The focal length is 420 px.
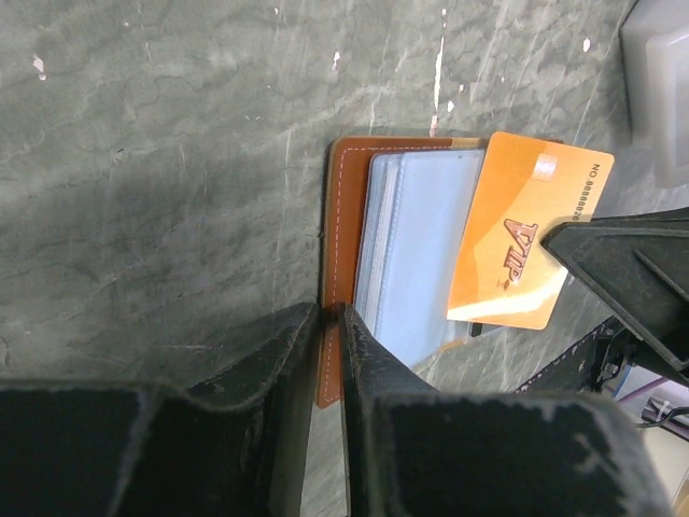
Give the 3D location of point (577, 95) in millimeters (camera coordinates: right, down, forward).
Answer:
(128, -90, 228)

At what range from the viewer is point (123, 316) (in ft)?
0.362

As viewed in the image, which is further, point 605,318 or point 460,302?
point 605,318

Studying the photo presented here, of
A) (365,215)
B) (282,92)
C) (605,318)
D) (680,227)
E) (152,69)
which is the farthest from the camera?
(605,318)

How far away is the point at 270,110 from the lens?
0.118 metres

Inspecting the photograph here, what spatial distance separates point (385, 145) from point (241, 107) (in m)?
0.050

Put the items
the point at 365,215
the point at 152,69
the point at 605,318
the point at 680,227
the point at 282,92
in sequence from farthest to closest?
the point at 605,318 > the point at 680,227 > the point at 365,215 > the point at 282,92 > the point at 152,69

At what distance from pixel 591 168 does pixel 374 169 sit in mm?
102

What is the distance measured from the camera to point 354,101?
13.6cm

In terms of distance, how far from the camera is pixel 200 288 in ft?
0.400

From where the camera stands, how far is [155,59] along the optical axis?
0.317 feet

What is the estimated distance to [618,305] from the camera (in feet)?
0.617

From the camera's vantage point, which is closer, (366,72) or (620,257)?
(366,72)

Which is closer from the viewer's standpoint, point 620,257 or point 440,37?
point 440,37

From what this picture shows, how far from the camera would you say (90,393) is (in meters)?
0.036

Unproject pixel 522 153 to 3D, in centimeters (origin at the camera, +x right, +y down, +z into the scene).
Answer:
(7.4, -4.5, 17.3)

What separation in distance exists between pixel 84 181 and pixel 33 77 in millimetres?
22

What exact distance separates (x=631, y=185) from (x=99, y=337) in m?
0.371

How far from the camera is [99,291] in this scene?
0.105 metres

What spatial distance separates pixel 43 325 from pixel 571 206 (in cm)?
19.3

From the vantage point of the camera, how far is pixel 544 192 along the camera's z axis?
0.179 m

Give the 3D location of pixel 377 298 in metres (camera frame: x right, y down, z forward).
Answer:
(0.012, 0.014, 0.154)
